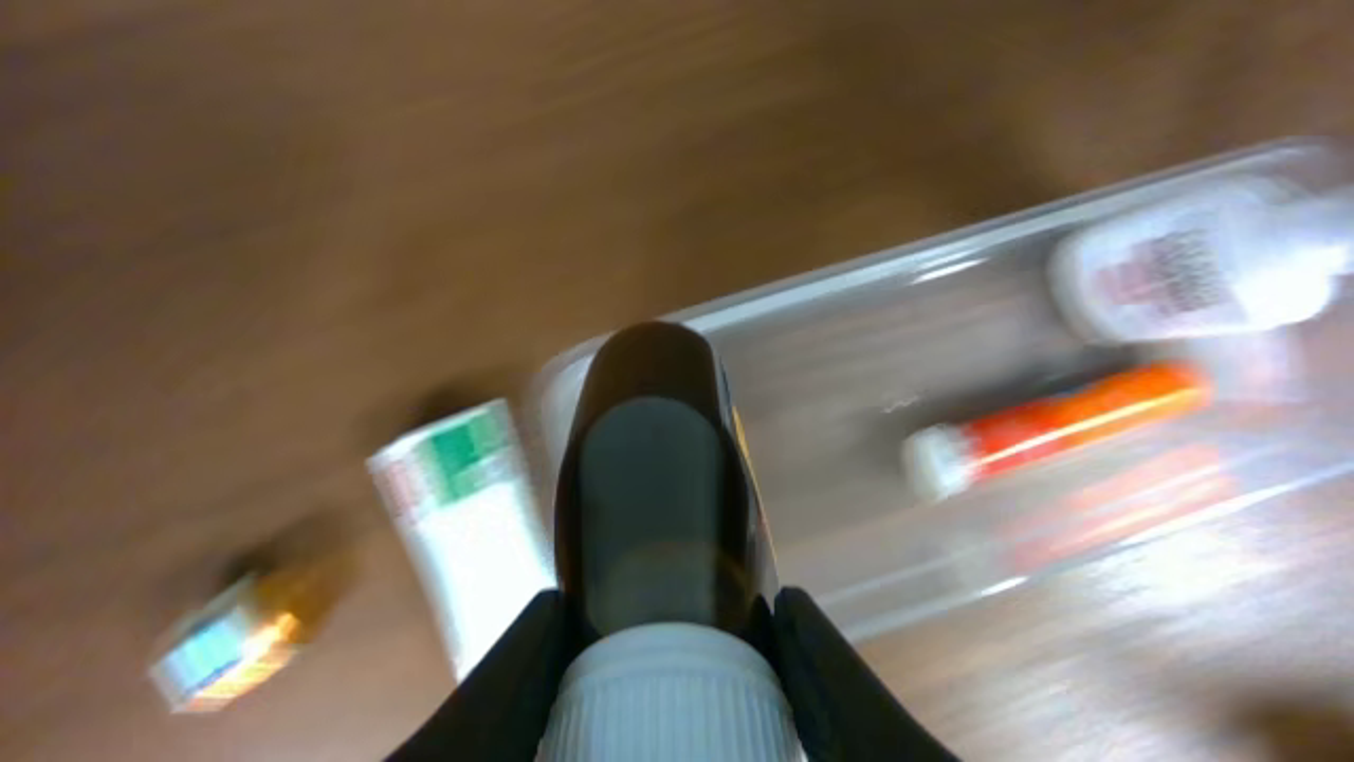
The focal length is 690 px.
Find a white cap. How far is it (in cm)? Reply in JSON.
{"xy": [669, 688], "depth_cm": 6.9}
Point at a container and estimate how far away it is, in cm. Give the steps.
Position in the image: (919, 337)
Endpoints: (1002, 218), (1100, 553)
Span in pixels = √((1100 - 1002)² + (553 - 218)²) = 349 px
Real span ≈ 18.6 cm
Distance = focal length × real span / span in pixels = 690 × 18.6 / 349 = 36.8 cm
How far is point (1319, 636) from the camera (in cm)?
37.4
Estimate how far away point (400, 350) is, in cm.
33.5
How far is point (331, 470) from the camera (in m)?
0.332
